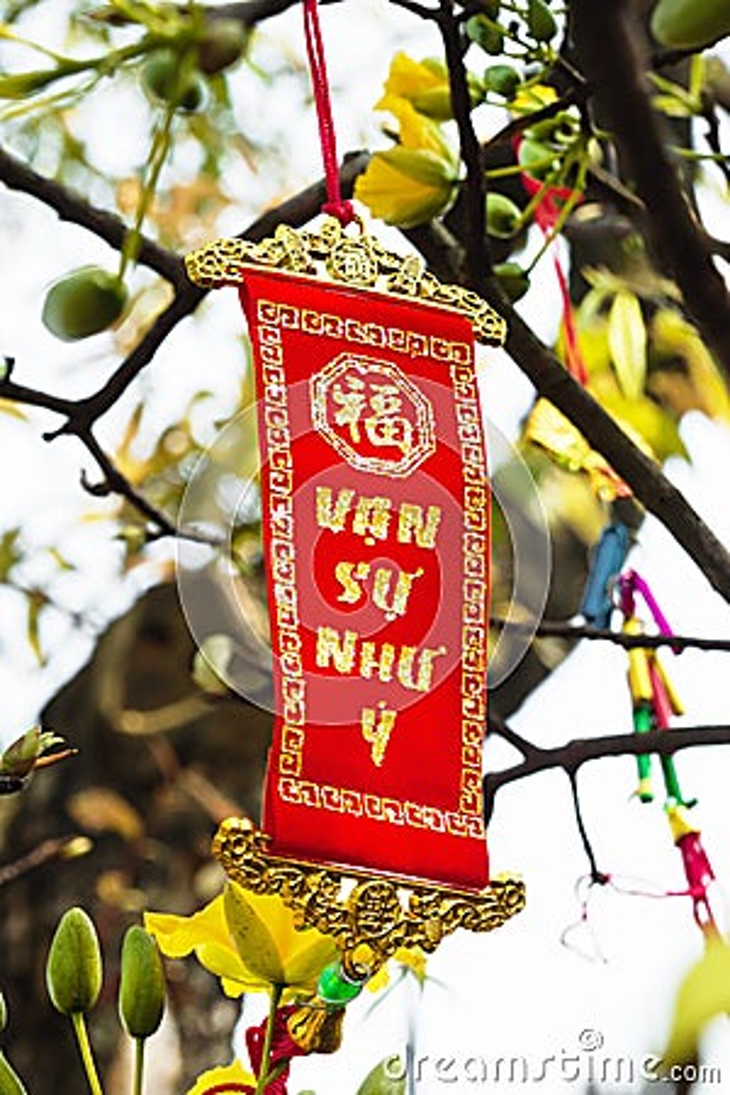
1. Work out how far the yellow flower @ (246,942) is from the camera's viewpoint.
I'd say 61.2 centimetres.
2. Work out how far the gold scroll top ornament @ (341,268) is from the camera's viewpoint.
I'd say 66.2 centimetres.
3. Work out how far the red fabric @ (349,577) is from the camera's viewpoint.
I'd say 63.8 centimetres.
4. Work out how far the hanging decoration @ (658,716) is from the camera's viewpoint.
I'd say 79.9 centimetres.
